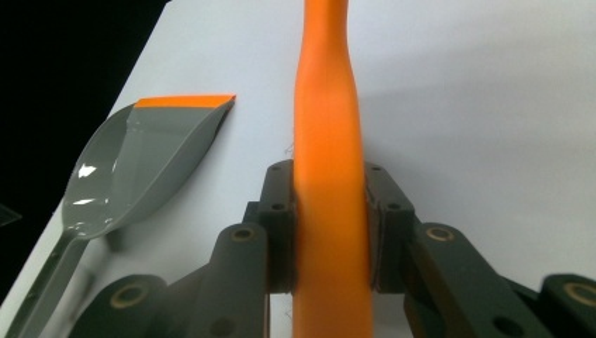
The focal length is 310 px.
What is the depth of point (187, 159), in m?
0.23
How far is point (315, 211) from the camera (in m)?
0.08
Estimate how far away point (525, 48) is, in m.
0.13
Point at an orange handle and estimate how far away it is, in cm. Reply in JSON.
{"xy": [332, 292], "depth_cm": 7.5}
